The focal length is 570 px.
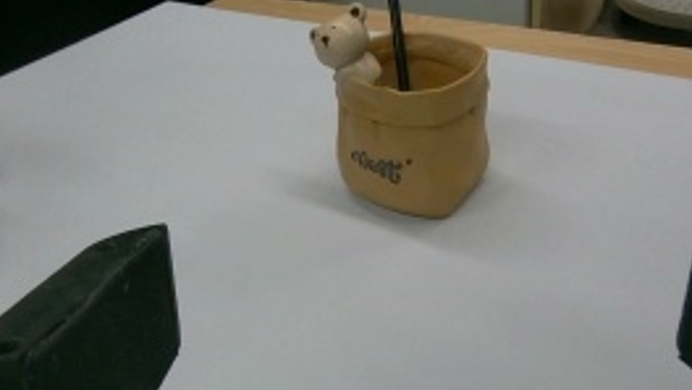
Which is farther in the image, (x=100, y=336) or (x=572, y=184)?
(x=572, y=184)

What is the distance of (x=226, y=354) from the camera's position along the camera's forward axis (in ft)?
0.833

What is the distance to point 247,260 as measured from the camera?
0.302m

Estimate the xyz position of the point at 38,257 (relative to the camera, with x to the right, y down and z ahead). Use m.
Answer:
(-0.175, 0.036, 0.333)

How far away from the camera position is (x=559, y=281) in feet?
0.837

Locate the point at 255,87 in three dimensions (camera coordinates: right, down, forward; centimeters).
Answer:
(-7.3, -8.7, 47.2)

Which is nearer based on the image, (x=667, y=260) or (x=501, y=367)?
(x=501, y=367)

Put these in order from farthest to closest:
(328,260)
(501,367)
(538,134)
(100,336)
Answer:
(538,134)
(328,260)
(501,367)
(100,336)

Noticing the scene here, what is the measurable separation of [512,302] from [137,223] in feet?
0.726

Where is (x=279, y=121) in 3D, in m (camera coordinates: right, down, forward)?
(-0.048, -0.053, 0.420)

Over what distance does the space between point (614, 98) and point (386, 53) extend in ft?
0.550

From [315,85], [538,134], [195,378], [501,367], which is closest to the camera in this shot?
[501,367]

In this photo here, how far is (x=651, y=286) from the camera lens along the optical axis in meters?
0.245

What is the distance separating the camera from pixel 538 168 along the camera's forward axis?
0.326m

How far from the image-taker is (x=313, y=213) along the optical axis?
32.6 cm

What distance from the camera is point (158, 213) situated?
35.1 cm

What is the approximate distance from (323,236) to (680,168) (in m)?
0.201

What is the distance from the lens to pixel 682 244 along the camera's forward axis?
0.261m

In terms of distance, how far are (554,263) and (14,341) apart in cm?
24.4

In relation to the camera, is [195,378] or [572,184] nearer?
[195,378]

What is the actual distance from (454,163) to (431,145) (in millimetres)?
19

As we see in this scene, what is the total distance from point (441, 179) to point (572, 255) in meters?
0.073

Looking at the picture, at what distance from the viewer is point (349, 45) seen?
0.894 ft
